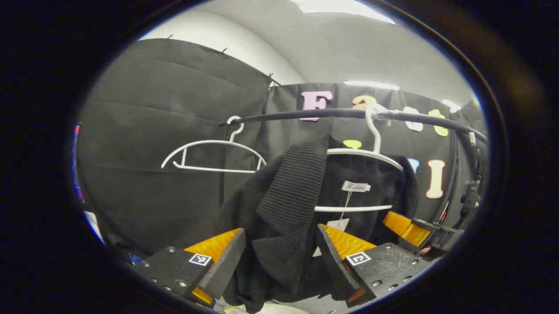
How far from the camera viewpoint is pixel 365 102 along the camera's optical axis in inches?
35.67

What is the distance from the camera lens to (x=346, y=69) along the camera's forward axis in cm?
201.9

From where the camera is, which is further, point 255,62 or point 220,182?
point 255,62

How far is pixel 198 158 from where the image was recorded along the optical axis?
0.87 m

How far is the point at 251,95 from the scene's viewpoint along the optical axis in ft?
4.04

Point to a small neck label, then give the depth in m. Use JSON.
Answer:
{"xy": [355, 186], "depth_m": 0.193}

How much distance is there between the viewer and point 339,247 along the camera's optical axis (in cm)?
8.9

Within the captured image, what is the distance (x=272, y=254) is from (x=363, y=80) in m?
3.38

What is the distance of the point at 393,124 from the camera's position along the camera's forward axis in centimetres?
70.1

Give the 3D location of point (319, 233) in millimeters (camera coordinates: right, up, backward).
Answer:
(46, -96, -134)

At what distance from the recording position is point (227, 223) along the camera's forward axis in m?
0.16

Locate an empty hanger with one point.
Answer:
(209, 152)

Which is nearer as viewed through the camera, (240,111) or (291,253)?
(291,253)

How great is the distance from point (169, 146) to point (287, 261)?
0.96 metres

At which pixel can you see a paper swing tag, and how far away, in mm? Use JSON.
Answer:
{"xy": [338, 224], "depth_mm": 195}

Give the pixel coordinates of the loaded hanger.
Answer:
[375, 154]

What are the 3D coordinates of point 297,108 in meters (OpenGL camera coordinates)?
(0.160, 0.521, -1.189)

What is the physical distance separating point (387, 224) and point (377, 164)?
139 millimetres

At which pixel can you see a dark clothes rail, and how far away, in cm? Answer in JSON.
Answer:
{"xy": [332, 114], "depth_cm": 24.2}

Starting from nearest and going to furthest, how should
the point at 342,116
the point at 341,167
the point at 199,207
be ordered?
the point at 341,167, the point at 342,116, the point at 199,207

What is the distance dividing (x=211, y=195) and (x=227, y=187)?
15.2 cm

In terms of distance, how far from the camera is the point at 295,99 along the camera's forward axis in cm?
121.3
